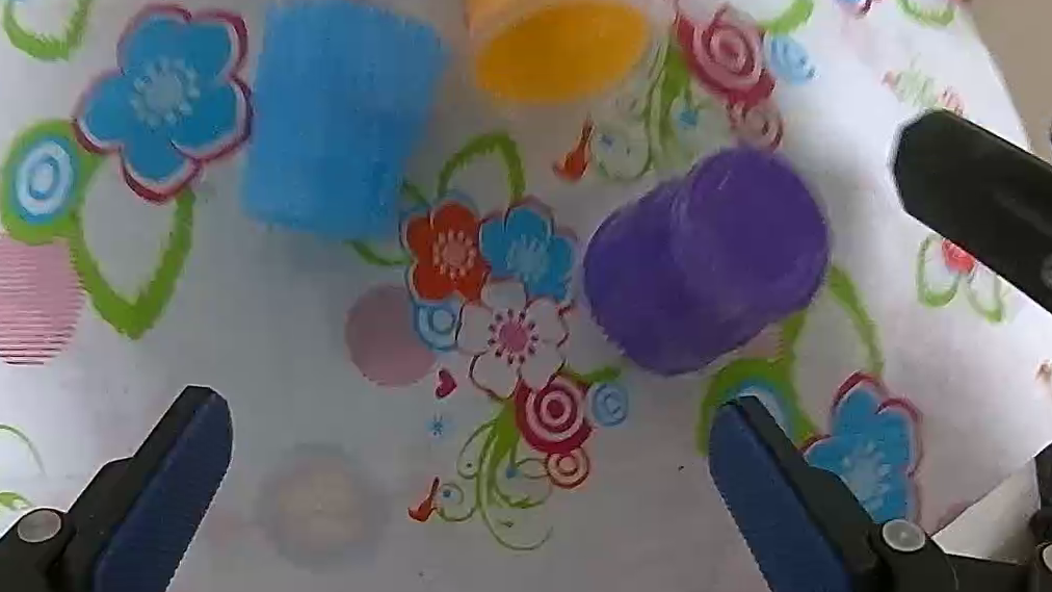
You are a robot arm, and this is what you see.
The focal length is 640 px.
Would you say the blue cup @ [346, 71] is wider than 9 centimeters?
no
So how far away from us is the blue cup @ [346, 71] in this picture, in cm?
The blue cup @ [346, 71] sits about 19.4 centimeters away.
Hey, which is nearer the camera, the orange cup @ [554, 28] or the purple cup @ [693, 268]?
Closer: the purple cup
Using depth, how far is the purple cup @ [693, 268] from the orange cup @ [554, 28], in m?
approx 0.132 meters
